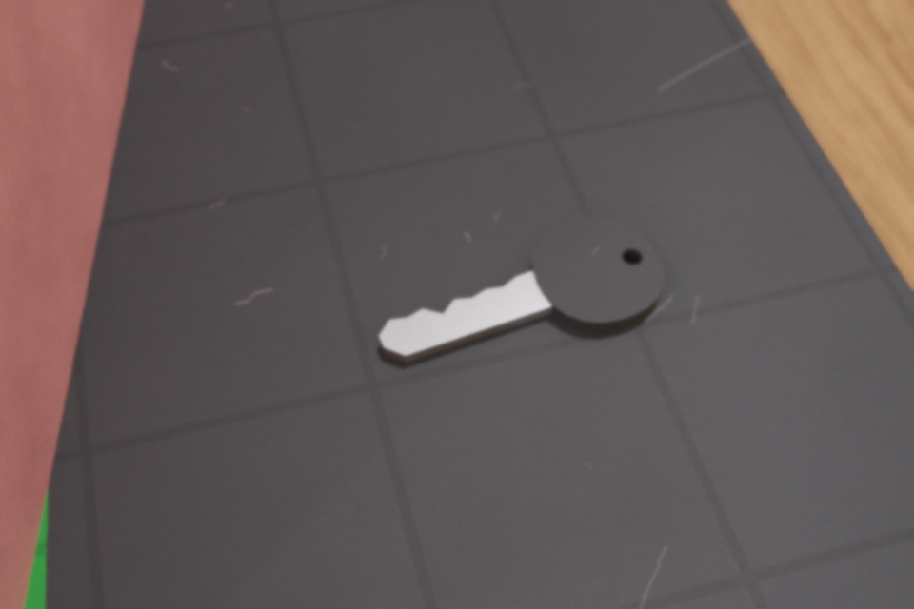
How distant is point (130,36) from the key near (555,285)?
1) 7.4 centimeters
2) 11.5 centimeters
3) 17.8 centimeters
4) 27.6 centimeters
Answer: 2
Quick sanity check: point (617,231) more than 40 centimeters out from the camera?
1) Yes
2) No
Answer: 2
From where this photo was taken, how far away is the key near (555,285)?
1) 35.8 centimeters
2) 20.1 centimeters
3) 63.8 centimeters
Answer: 2
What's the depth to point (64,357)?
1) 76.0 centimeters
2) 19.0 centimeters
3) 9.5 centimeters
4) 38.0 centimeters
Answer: 2
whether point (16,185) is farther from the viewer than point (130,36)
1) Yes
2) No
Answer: 2
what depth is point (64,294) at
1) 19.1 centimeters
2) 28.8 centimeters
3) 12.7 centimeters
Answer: 1
